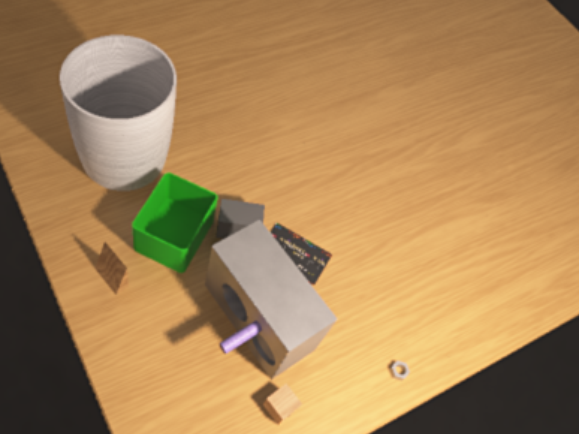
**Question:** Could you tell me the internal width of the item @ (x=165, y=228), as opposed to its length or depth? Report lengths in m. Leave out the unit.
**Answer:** 0.070

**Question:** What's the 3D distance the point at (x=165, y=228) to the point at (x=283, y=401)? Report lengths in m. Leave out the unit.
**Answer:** 0.266

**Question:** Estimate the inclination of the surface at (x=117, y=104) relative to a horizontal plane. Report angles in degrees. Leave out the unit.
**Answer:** 84

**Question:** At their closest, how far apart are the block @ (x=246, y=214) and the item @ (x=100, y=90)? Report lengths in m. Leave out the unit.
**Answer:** 0.095

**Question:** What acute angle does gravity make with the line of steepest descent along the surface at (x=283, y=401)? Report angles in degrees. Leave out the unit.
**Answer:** 89

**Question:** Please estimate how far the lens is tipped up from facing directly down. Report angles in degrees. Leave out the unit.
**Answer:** 33

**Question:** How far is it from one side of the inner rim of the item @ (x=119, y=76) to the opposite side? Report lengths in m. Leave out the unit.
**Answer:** 0.126

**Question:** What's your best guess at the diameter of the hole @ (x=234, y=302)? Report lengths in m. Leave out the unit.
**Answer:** 0.050

